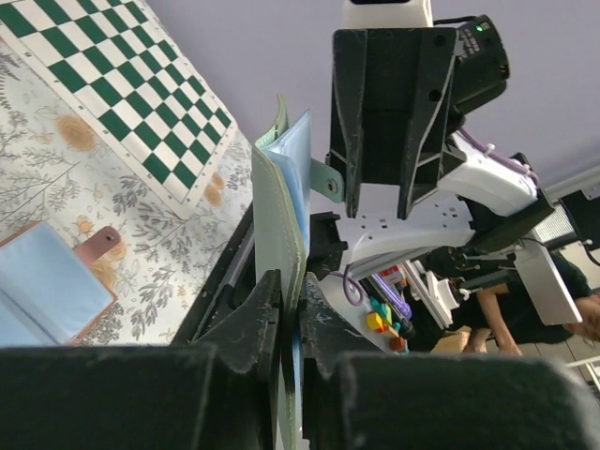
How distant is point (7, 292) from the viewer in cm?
31.3

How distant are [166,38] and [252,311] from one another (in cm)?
74.9

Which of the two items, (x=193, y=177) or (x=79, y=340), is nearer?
(x=79, y=340)

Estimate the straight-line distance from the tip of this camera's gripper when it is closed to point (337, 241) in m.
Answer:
0.41

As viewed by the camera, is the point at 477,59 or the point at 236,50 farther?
the point at 236,50

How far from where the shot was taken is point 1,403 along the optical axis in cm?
3.1

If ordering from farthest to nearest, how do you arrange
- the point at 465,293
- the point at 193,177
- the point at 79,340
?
the point at 465,293
the point at 193,177
the point at 79,340

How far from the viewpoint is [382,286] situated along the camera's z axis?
3.447 ft

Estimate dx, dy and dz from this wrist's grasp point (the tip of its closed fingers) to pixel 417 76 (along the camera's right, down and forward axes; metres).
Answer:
(0.077, -0.112, 0.100)

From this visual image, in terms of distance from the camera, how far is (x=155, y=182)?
531 mm

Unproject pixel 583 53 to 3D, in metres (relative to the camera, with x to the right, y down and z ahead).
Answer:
(0.483, -0.291, 0.689)

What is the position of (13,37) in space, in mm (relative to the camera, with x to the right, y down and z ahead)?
(-316, -207, 437)

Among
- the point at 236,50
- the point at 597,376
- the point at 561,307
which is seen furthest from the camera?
the point at 597,376

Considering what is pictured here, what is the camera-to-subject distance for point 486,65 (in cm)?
31.4

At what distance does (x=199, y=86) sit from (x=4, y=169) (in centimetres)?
43.9

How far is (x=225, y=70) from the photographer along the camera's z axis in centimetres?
79.4

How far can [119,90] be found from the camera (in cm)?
54.9

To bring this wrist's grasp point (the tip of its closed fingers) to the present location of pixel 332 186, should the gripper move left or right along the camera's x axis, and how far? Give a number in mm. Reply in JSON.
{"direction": "right", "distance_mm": 25}

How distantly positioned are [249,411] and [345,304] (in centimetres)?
84.1

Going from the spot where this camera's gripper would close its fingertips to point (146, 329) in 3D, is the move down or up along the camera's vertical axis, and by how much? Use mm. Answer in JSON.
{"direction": "down", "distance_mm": 90}

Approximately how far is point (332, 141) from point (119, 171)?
0.32 meters

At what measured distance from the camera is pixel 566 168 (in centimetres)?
79.6

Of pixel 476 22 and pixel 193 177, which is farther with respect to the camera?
pixel 193 177

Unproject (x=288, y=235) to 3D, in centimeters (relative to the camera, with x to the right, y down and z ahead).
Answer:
(-0.4, 0.4, 13.3)

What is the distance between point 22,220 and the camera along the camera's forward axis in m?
0.36

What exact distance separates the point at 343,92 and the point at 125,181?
33.8cm

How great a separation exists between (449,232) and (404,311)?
56.2cm
